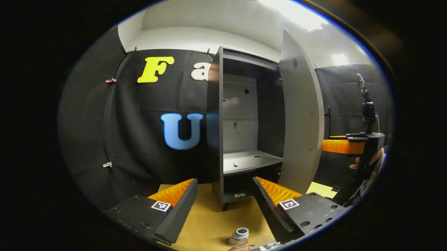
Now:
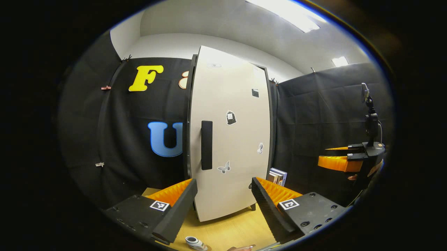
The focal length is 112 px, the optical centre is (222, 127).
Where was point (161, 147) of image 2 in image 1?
[176, 140]
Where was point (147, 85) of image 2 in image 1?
[157, 76]
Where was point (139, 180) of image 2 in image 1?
[151, 177]
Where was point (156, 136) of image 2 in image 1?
[170, 129]
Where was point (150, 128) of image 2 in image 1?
[163, 120]
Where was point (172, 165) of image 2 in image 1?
[189, 157]
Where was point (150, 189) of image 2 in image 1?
[164, 185]
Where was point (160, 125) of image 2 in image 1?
[174, 116]
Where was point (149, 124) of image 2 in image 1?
[162, 116]
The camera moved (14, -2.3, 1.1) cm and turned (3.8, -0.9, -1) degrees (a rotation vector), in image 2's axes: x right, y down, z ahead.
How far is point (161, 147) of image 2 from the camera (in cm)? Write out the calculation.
Match in image 1: (176, 140)
Lens distortion: too large to triangulate
Depth by eye ≈ 76.5 cm
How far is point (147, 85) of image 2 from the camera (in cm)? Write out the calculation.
Match in image 1: (157, 76)
Lens distortion: too large to triangulate
Depth by eye ≈ 74.0 cm
